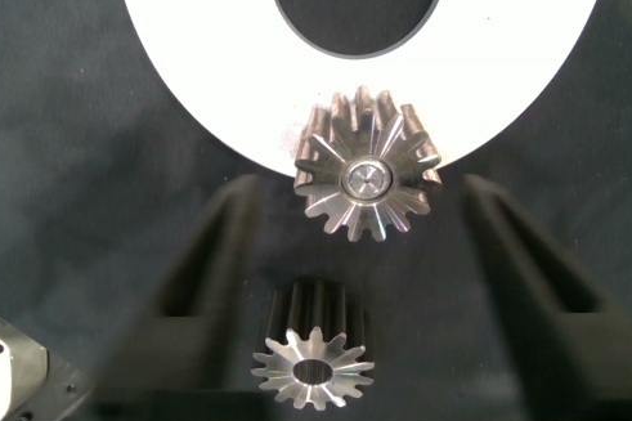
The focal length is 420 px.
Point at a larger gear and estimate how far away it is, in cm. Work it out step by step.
Position in the image: (367, 153)
Endpoints: (305, 195), (427, 134)
Size in pixels = √((427 − 305)² + (195 − 134)²) = 136 px
Real size ≈ 3.7 cm
Distance = focal length × real size ÷ size in pixels = 420 × 3.7 ÷ 136 = 11.4 cm
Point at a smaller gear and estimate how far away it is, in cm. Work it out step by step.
Position in the image: (312, 368)
Endpoints: (311, 403), (319, 281)
Size in pixels = √((319 − 311)² + (403 − 281)²) = 122 px
Real size ≈ 5.1 cm
Distance = focal length × real size ÷ size in pixels = 420 × 5.1 ÷ 122 = 17.6 cm
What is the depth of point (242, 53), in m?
0.132
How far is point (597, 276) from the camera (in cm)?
17.4
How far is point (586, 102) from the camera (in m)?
0.139
